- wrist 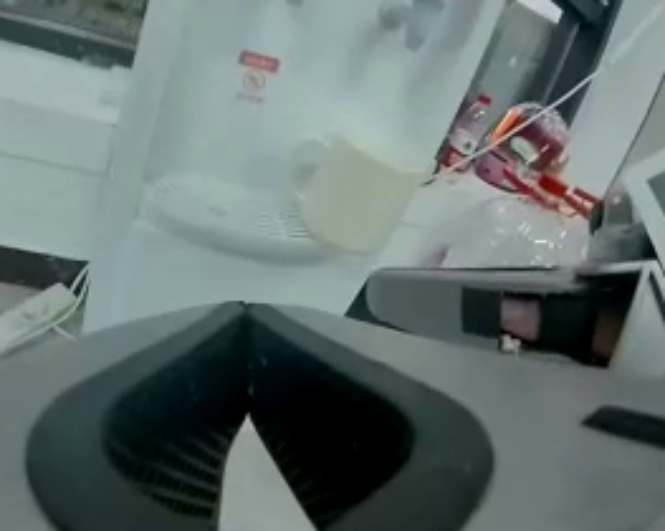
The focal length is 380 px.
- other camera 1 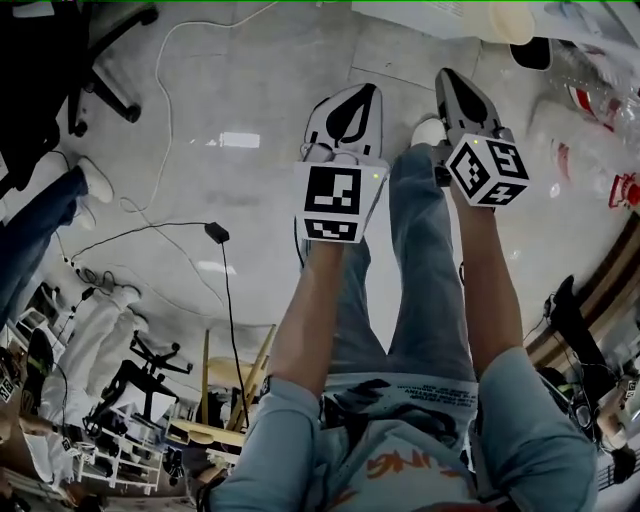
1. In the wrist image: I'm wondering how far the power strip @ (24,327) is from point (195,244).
457 mm
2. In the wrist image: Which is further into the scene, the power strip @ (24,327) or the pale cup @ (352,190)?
the power strip
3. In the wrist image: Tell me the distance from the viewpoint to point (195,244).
336 mm
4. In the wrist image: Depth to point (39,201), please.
519 mm
